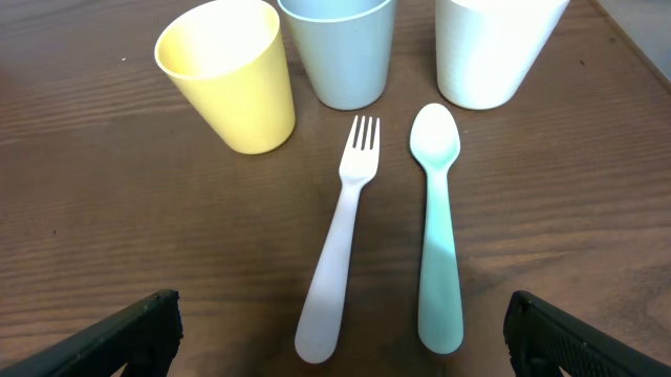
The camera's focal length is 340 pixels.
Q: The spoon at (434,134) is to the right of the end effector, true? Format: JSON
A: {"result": true}
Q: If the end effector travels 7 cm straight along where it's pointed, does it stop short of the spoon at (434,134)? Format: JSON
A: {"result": true}
